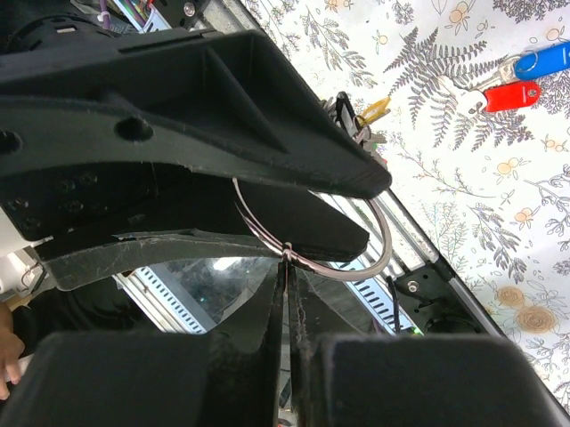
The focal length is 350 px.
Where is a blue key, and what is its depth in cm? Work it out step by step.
Location: (553, 60)
Endpoints: (540, 51), (547, 74)
Apparent size = sqrt((547 - 540)^2 + (74 - 51)^2) = 24 px
Real size ≈ 2.1 cm
Distance = focal length * real size / apparent size = 350 * 2.1 / 24 = 30.6 cm
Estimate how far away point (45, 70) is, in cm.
9.6
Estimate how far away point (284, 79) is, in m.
0.13
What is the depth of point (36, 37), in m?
0.14
